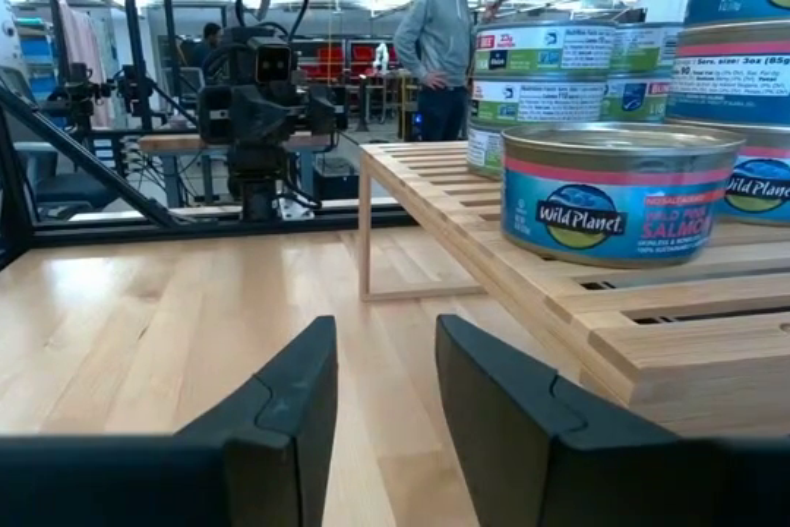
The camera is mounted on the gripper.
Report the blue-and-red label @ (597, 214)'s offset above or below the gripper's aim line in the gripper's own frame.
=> up by 0.012 metres
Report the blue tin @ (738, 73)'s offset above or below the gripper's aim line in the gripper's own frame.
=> up by 0.060 metres
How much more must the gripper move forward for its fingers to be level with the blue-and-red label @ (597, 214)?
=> approx. 0.067 metres
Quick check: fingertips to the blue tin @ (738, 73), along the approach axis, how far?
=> approx. 0.145 metres
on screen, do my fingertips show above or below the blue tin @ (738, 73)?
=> below
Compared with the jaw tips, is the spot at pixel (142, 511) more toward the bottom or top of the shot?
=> bottom
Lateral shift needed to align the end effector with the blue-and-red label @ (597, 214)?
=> right by 0.081 metres
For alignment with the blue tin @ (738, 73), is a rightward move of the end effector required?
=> yes
